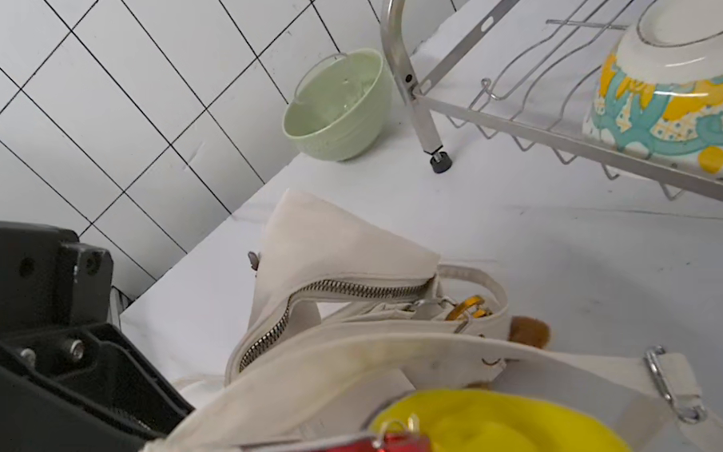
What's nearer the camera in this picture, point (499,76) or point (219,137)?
Point (499,76) is the nearer one.
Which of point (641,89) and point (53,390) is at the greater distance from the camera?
Farther: point (641,89)
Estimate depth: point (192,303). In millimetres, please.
Depth: 594 mm.
